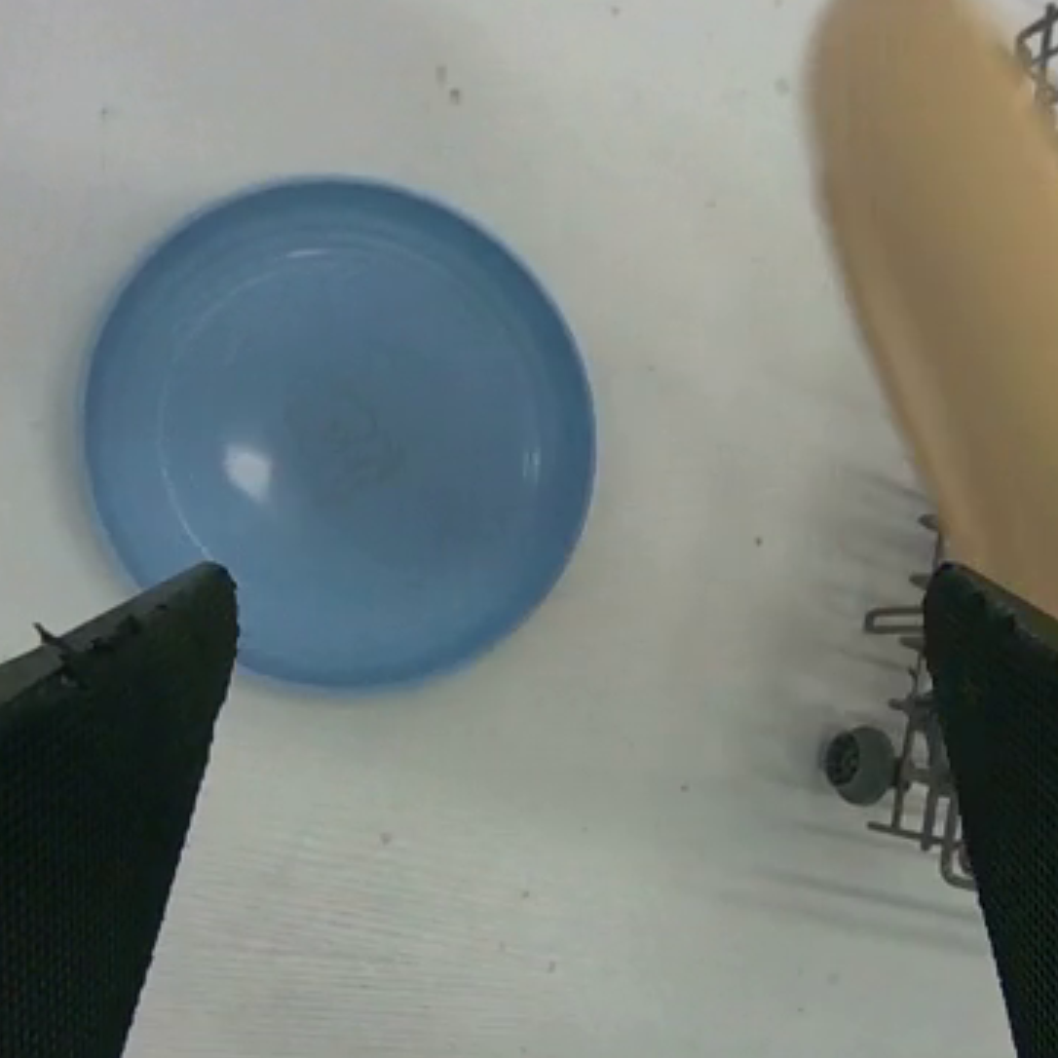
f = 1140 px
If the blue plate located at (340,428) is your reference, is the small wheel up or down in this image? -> Down
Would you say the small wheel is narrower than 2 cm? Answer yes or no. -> No
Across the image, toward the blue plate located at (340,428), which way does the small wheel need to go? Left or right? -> Left
